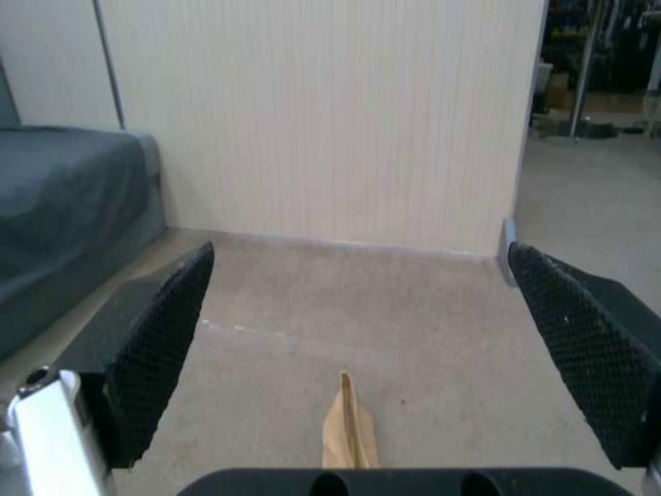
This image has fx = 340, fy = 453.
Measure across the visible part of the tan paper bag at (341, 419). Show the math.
Physical span ~ 9.0 cm
Edges: (325, 419), (372, 419)
Span in pixels = 372 - 325 = 47 px
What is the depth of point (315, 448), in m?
0.615
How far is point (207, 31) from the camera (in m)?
1.041
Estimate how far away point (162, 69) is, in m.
1.113
